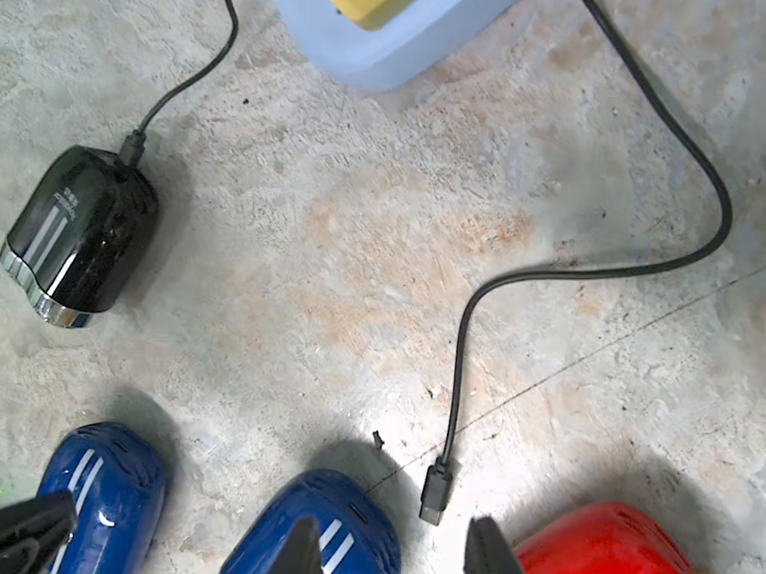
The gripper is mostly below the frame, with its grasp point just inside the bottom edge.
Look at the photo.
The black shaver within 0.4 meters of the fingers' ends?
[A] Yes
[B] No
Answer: A
